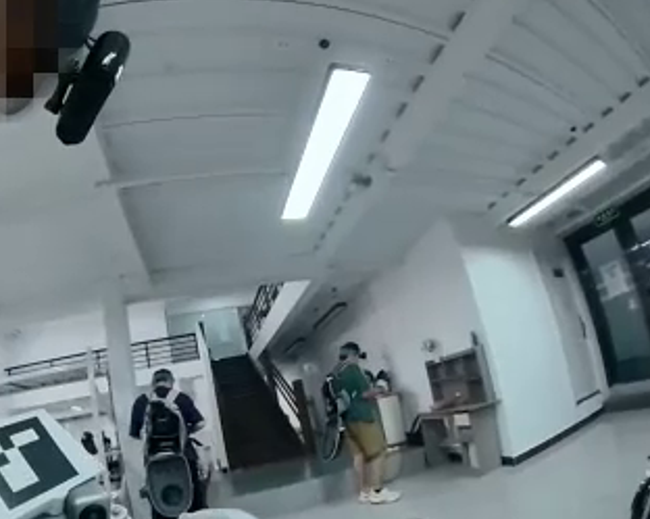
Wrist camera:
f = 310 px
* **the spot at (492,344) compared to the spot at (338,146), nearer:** the spot at (338,146)
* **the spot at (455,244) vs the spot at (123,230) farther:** the spot at (455,244)
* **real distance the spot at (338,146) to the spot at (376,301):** 3.06 m
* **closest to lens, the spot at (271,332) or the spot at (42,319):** the spot at (42,319)
